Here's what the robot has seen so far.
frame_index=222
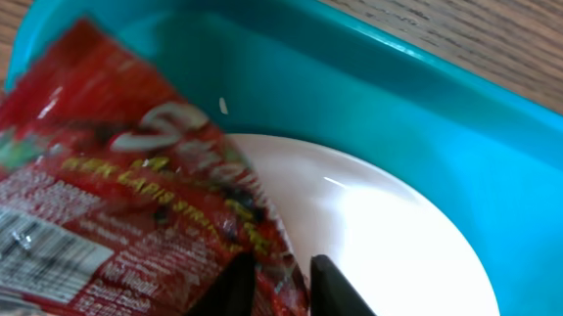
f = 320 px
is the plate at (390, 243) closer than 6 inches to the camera yes
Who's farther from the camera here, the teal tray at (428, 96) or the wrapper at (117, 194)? teal tray
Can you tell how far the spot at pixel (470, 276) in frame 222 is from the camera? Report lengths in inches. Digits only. 4.5
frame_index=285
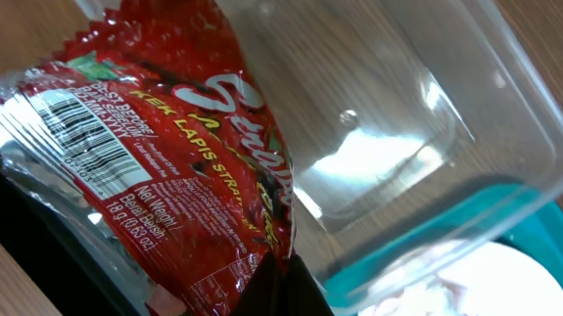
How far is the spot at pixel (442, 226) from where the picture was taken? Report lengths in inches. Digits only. 11.2
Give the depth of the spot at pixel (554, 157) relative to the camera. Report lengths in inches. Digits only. 10.8
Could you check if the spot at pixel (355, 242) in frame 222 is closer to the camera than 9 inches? yes
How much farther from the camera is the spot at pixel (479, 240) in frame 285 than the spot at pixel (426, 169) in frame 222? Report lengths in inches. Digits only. 6.2
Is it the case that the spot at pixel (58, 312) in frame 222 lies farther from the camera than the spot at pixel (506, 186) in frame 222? no
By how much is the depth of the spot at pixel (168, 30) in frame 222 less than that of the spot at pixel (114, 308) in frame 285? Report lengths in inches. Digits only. 9.4
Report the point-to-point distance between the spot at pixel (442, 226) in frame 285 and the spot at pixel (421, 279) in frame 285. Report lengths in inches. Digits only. 2.1
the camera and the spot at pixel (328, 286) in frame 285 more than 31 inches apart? no
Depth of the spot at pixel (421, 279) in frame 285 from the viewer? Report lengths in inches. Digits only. 11.4
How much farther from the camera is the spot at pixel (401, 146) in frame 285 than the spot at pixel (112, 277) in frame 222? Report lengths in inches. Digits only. 7.8
